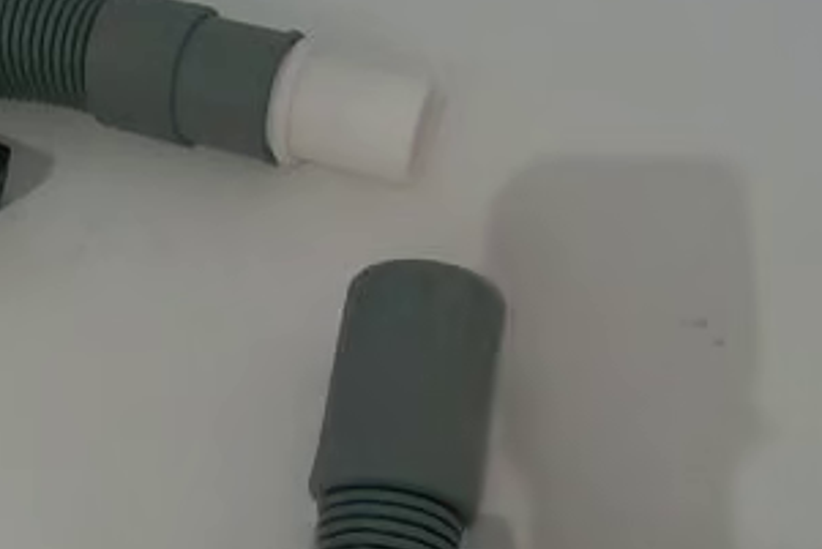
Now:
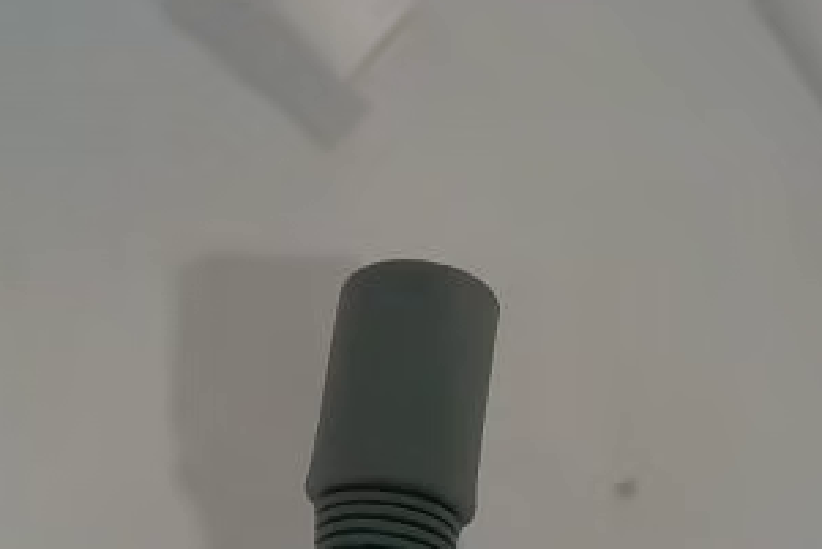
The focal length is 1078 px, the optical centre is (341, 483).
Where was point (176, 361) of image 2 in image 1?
[296, 278]
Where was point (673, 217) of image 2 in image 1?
out of view
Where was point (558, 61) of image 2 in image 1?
out of view
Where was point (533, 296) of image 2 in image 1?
[715, 52]
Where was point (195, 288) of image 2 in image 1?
[296, 188]
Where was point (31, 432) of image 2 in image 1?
[156, 409]
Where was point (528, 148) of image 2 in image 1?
out of view
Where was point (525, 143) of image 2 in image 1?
out of view
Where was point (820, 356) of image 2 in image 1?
out of view
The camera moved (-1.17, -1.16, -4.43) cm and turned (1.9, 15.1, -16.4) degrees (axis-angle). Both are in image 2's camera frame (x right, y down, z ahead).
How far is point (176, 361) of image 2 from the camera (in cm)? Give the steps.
In image 1: (296, 278)
Lens distortion: small
With the camera's turn undone = (296, 278) rotated by (-1.9, -15.1, 16.4) degrees = (65, 261)
Parallax in x = 65 − 176 = -111 px
Pixels from centre = 65 − 341 = -276 px
Depth = (focal length × move right − pixels from centre × move ahead) / parallax = (1078 × (-1.17) − (-276) × (-4.43)) / (-111) = (-1261.26 − 1222.68) / (-111) = -2483.94 / (-111) = 22.4 cm
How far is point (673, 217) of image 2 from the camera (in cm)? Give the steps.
In image 1: out of view, so can't triangulate
Estimated depth ≈ 26.0 cm
